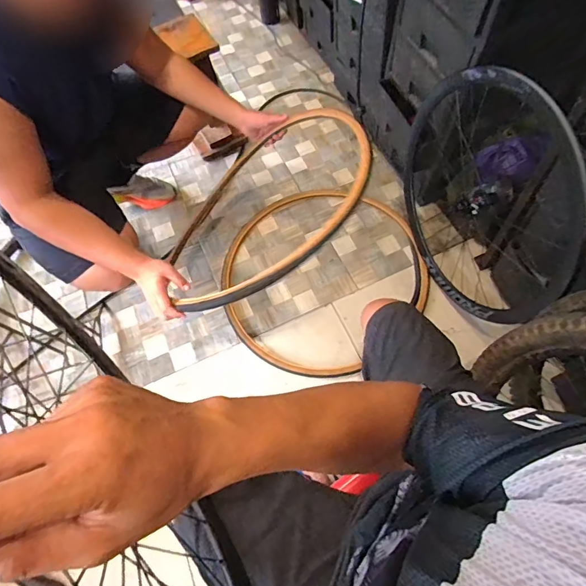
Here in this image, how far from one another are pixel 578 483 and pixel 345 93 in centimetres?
173.3

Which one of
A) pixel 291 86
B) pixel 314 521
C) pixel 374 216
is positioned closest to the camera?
pixel 314 521

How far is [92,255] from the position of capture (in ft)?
3.077

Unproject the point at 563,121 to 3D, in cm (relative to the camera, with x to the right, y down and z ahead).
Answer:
(49.6, -31.4, 72.0)

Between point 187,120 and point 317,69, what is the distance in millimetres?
820

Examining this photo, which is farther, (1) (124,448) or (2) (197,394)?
(2) (197,394)

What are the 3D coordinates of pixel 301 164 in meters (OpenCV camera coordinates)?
(0.032, -0.480, 1.539)

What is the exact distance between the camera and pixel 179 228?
1.463m

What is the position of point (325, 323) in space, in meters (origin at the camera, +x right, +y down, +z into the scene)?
(0.100, 0.091, 1.264)

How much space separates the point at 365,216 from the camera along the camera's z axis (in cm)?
139.3

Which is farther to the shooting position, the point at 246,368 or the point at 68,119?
the point at 246,368

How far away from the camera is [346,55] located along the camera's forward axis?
1517 mm

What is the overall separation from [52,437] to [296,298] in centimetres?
109.8

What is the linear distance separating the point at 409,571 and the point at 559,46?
912mm

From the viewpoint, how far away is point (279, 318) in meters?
1.287

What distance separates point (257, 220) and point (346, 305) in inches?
16.90

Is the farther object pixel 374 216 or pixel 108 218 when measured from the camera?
pixel 374 216

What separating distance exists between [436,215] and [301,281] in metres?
0.516

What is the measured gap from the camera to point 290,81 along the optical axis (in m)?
1.770

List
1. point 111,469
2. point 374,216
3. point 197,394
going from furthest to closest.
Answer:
point 374,216 > point 197,394 > point 111,469

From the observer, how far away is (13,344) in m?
1.304

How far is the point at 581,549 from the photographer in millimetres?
206

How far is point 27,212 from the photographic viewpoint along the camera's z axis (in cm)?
88.9
